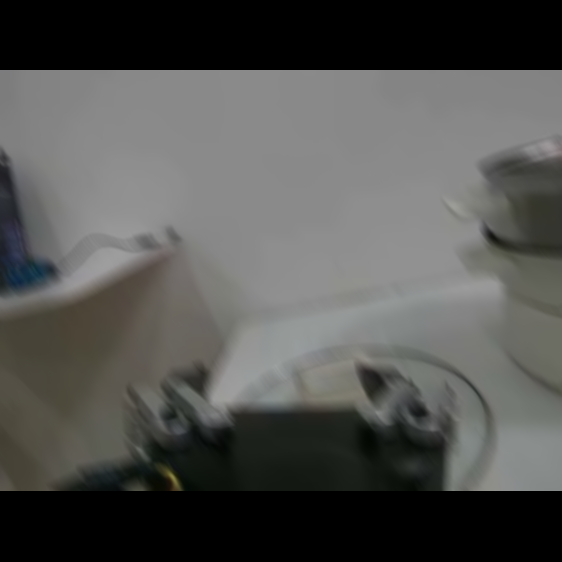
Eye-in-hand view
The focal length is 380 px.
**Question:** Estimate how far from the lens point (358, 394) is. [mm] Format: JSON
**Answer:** {"result_mm": 408}

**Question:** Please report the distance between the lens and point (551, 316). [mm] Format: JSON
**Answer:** {"result_mm": 349}

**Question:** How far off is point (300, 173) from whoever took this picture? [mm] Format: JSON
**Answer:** {"result_mm": 704}

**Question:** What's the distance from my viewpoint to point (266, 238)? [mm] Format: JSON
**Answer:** {"result_mm": 745}

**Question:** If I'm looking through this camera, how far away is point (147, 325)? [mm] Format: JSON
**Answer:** {"result_mm": 833}

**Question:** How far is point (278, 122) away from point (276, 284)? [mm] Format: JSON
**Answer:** {"result_mm": 307}

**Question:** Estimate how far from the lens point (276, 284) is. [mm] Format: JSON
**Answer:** {"result_mm": 767}

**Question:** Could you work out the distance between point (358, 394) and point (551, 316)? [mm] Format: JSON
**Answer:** {"result_mm": 193}

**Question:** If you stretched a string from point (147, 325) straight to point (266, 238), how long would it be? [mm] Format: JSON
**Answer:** {"result_mm": 340}

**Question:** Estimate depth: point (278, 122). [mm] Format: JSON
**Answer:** {"result_mm": 683}

